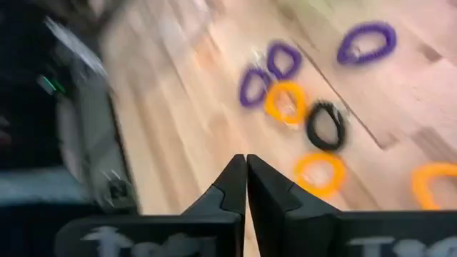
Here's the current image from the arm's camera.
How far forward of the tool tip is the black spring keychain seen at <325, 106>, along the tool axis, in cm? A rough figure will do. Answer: 15 cm.
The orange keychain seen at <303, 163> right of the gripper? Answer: Yes.
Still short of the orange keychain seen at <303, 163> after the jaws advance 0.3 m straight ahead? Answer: No.
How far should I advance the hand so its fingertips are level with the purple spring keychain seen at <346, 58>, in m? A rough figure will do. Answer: 0.16 m.
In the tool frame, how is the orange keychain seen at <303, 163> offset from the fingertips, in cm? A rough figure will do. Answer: 8 cm right; 7 cm down; 13 cm forward.
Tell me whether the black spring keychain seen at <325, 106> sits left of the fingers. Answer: No.
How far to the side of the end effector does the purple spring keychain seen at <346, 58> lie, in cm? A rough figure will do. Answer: 12 cm right.
